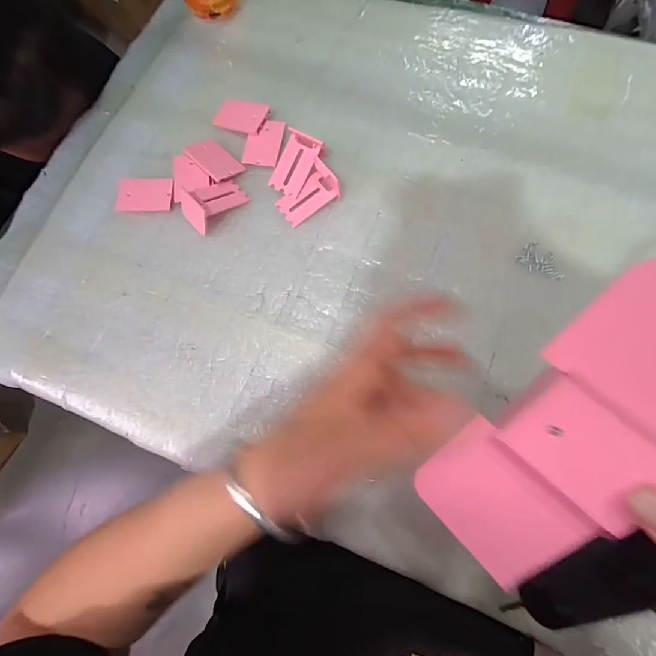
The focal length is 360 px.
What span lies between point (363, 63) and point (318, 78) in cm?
5.3

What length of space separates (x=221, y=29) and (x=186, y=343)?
0.39 m

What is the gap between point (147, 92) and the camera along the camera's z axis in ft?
1.36

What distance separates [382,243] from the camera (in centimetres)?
34.7

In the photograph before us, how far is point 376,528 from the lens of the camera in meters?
0.28

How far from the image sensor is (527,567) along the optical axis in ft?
0.59

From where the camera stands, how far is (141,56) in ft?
1.42

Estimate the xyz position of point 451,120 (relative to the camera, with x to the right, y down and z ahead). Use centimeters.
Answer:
(13.0, -21.9, 38.3)

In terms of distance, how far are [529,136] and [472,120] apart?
5.9cm

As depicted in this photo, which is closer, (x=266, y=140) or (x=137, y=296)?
(x=137, y=296)

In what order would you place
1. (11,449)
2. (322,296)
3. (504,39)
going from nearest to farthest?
(322,296) → (504,39) → (11,449)

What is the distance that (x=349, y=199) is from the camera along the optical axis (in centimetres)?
36.0

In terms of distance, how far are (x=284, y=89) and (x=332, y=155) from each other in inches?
4.37

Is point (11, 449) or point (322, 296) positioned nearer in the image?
point (322, 296)

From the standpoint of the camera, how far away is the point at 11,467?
3.556ft

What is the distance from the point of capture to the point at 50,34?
389mm

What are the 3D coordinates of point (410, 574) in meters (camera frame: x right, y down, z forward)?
(0.065, 0.193, 0.280)

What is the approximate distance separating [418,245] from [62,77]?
42.8cm

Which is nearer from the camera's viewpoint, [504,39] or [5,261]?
[5,261]

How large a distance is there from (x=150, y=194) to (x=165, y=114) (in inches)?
4.31

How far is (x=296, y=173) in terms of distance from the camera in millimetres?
356

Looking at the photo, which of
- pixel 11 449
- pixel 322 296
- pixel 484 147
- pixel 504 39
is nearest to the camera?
pixel 322 296

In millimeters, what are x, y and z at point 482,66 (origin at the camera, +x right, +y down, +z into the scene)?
(171, -290, 405)
